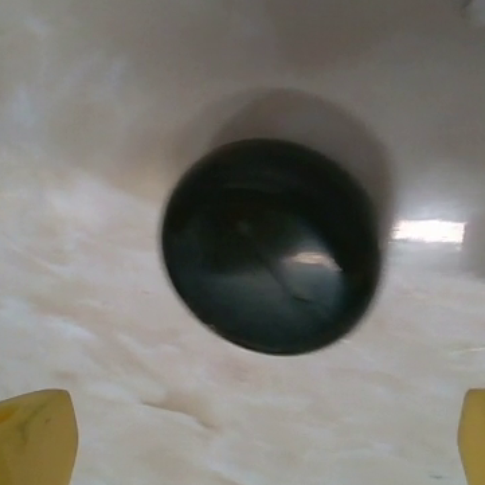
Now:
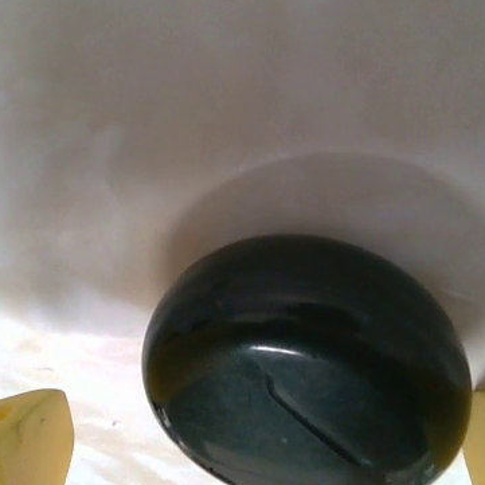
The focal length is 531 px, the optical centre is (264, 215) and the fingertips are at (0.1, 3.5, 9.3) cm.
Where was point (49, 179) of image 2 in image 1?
[77, 92]
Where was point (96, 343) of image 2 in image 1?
[99, 227]
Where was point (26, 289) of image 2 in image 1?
[54, 181]
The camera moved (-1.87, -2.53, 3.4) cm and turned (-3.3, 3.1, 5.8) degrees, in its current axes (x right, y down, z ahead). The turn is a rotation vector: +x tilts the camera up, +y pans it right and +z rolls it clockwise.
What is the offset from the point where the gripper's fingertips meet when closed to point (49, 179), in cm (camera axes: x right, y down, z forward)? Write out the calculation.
Same point in image 1: (77, 92)
Lens distortion: small
Corrected for the turn = (77, 92) rotated by (3.3, -3.1, -5.8) degrees = (28, 78)
Parallax in y = 78 - 179 = -101 px
Pixels from centre = 78 - 215 = -137 px
Depth = (focal length * move down - pixels from centre * move ahead) / parallax = (531 * (-2.53) - (-137) * 3.4) / (-101) = (-1343.43 - (-465.8)) / (-101) = -877.63 / (-101) = 8.7 cm
Right of the camera = (x - centre x) * depth / focal length = (49 - 264) * 8.7 / 531 = -3.5 cm
Down from the camera = (y - centre y) * depth / focal length = (179 - 215) * 8.7 / 531 = -0.6 cm
Offset = (right, down, depth) - fingertips = (-3.5, -0.6, 8.7) - (0.1, 3.5, 9.3) = (-3.6, -4.1, -0.6) cm
Between the fingers? no
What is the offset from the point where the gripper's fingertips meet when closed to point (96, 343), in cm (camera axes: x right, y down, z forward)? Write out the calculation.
Same point in image 1: (99, 227)
Lens distortion: small
Corrected for the turn = (99, 227) rotated by (3.3, -3.1, -5.8) degrees = (68, 215)
Parallax in y = 215 - 343 = -128 px
Pixels from centre = 215 - 215 = 0 px
Depth = (focal length * move down - pixels from centre * move ahead) / parallax = (531 * (-2.53) - 0 * 3.4) / (-128) = (-1343.43 - 0) / (-128) = -1343.43 / (-128) = 10.5 cm
Right of the camera = (x - centre x) * depth / focal length = (96 - 264) * 10.5 / 531 = -3.3 cm
Down from the camera = (y - centre y) * depth / focal length = (343 - 215) * 10.5 / 531 = 2.5 cm
Offset = (right, down, depth) - fingertips = (-3.3, 2.5, 10.5) - (0.1, 3.5, 9.3) = (-3.4, -1.0, 1.2) cm
Between the fingers? maybe
